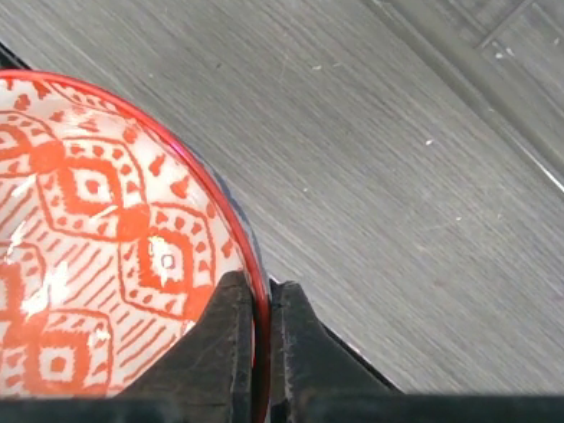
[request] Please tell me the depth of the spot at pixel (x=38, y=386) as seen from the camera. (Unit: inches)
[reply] 6.5 in
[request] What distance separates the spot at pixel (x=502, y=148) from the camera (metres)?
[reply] 0.360 m
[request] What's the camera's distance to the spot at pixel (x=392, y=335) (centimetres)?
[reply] 39.7 cm
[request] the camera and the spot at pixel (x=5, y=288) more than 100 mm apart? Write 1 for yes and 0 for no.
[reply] 1
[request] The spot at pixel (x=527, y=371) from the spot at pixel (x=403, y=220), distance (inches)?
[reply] 5.0 in
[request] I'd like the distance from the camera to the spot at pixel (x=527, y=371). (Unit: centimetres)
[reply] 39.3 cm
